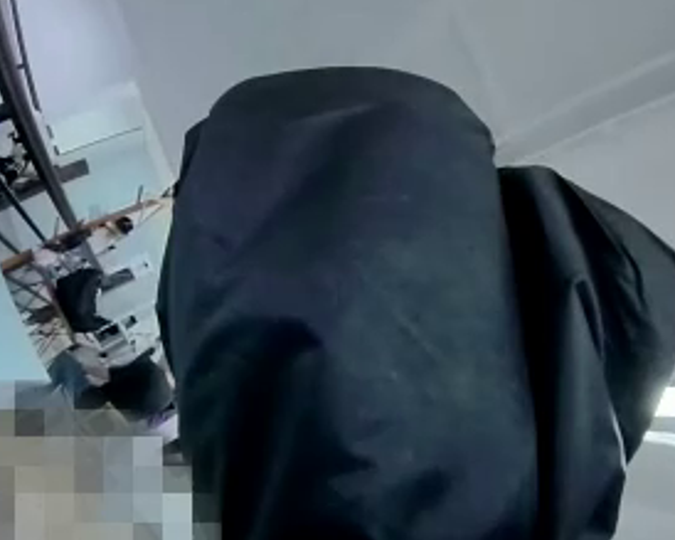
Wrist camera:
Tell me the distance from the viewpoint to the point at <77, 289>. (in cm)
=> It's roughly 202.7 cm from the lens.
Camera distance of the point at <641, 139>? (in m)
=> It's about 1.608 m away.
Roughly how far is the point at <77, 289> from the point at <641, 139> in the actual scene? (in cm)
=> ~316.7 cm
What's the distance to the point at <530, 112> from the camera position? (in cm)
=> Its depth is about 225.9 cm.
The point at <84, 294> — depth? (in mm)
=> 2034 mm.
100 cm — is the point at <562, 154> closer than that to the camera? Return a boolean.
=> false
